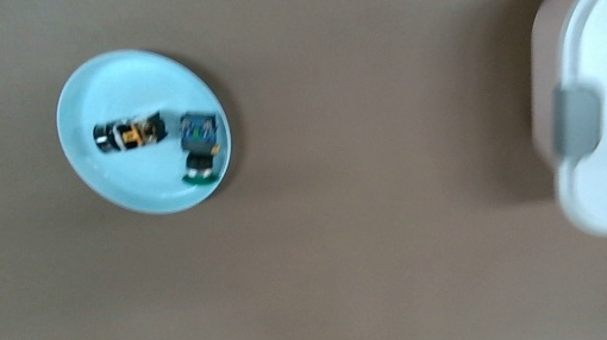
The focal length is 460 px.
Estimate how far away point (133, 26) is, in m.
0.47
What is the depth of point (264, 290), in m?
0.62
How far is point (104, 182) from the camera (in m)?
0.54
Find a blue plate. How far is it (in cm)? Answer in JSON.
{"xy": [120, 85], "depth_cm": 49.7}
